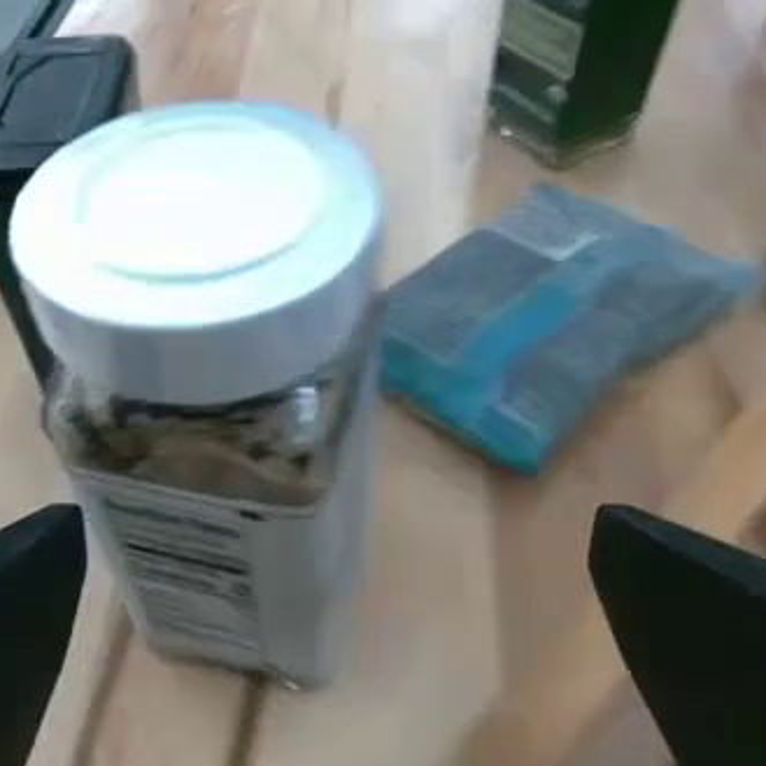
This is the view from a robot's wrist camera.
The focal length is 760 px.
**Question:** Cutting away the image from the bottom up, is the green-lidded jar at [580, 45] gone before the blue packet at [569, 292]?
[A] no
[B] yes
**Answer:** [A] no

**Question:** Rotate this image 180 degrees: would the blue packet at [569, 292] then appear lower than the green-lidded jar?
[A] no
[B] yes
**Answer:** [A] no

